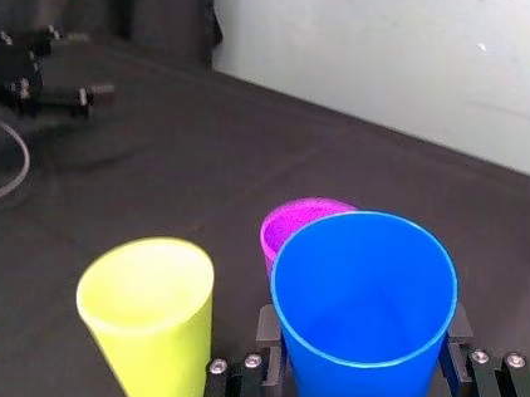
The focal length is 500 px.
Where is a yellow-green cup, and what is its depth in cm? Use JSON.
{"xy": [145, 293], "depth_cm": 26.7}
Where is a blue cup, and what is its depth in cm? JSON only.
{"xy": [366, 287], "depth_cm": 19.2}
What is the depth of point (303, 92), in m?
1.02
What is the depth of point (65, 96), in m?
0.41
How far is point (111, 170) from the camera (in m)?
0.48
